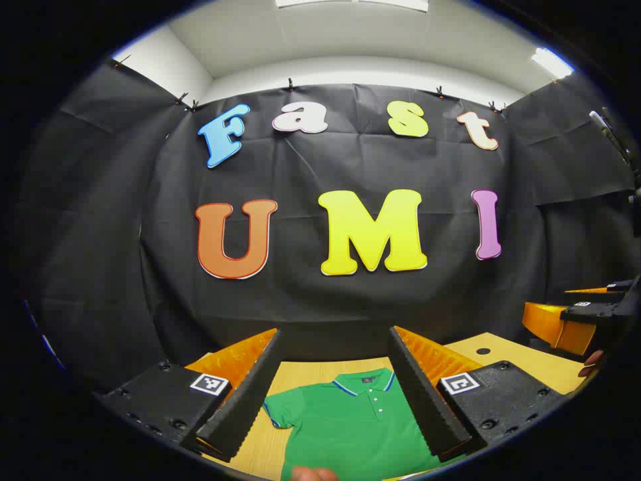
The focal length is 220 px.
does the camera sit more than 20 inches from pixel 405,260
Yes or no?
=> Yes
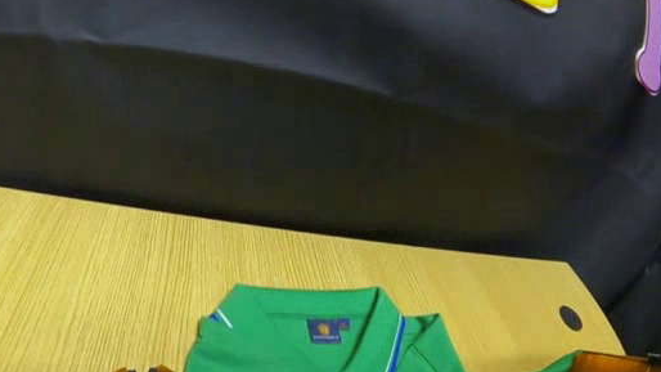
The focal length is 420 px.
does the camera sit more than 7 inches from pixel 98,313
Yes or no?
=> Yes
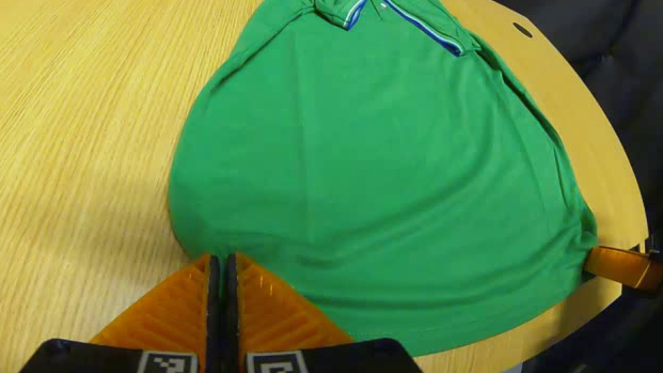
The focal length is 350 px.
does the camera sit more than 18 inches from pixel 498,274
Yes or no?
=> No
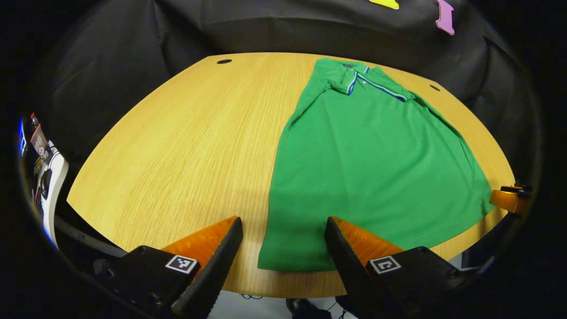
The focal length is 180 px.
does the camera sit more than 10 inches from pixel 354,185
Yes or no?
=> No
